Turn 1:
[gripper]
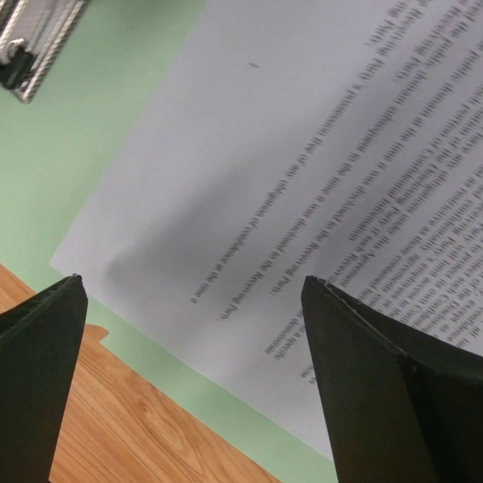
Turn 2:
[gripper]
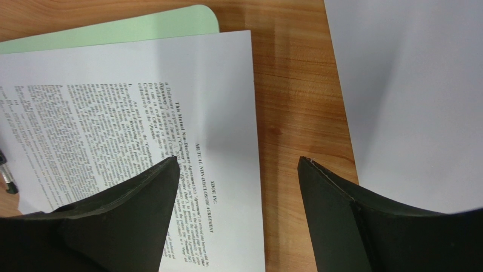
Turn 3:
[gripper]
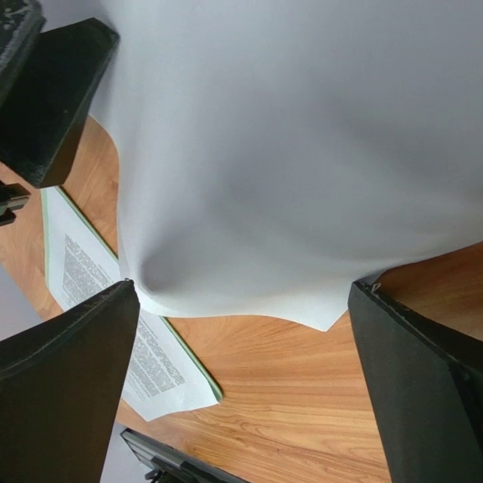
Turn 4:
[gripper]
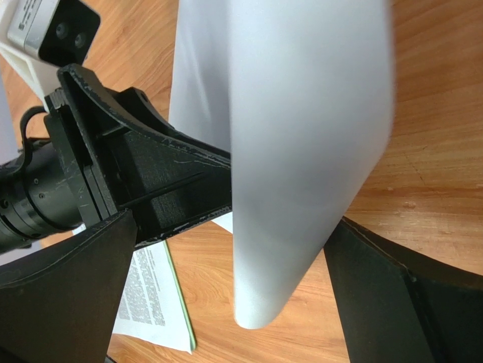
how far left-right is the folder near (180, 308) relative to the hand Left 4.9 centimeters.
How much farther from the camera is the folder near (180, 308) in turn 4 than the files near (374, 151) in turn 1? 19.3 centimeters.
